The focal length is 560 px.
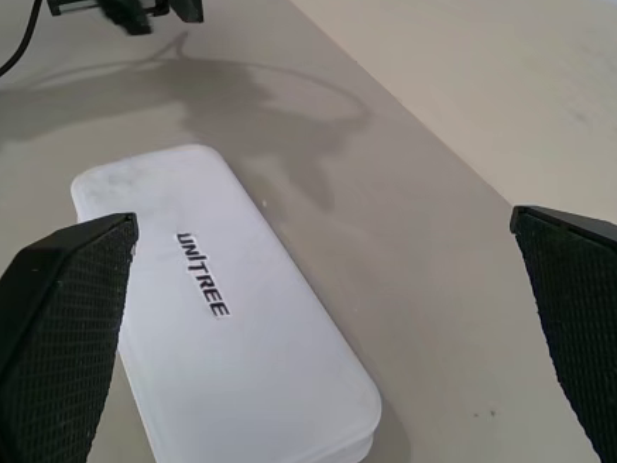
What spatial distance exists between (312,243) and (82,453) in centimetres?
26.5

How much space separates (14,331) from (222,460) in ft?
0.571

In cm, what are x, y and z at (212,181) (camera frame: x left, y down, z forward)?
(5.8, -3.0, 33.3)

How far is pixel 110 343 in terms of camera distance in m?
0.089

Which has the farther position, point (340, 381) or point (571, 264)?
point (340, 381)

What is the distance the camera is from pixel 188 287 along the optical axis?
10.90 inches

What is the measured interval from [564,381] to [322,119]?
37.3 centimetres

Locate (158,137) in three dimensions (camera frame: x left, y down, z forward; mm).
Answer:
(112, -70, 409)

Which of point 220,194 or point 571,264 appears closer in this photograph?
point 571,264

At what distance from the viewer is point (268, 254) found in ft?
0.969

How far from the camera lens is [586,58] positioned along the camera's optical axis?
1.985ft

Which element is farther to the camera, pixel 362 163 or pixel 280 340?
pixel 362 163

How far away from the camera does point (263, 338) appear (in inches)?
10.24

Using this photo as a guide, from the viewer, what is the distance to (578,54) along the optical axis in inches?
23.99

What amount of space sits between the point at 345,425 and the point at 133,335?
10.3cm

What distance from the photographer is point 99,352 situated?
0.270ft

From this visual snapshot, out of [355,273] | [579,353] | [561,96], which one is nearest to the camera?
[579,353]

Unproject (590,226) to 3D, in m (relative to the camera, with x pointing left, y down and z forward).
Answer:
(-0.042, -0.001, 0.085)

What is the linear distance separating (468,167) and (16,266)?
1.277 feet

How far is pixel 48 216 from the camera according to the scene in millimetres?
342

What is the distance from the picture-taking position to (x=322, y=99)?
466 mm

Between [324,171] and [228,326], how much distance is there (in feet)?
0.534

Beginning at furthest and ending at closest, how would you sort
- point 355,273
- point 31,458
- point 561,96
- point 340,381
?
point 561,96 → point 355,273 → point 340,381 → point 31,458
